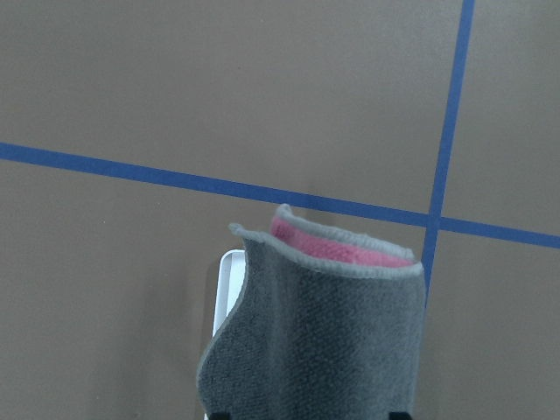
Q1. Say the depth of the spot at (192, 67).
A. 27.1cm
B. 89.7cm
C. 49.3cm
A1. A. 27.1cm

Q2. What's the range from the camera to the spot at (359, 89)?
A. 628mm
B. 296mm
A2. B. 296mm

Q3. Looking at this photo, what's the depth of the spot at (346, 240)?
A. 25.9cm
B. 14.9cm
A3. B. 14.9cm

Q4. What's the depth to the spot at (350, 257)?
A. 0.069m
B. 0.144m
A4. B. 0.144m

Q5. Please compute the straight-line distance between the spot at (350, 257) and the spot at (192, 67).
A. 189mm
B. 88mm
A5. A. 189mm

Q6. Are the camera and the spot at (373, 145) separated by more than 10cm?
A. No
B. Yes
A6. B. Yes

